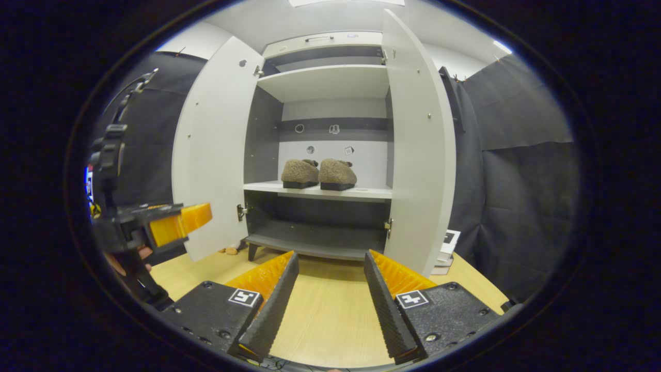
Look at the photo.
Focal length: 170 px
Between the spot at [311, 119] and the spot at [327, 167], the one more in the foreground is the spot at [327, 167].
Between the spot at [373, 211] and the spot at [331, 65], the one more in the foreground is the spot at [331, 65].
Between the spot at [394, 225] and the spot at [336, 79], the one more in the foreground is the spot at [394, 225].
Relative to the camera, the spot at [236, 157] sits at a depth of 44.9 centimeters.
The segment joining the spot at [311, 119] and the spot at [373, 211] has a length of 53.7 centimeters.
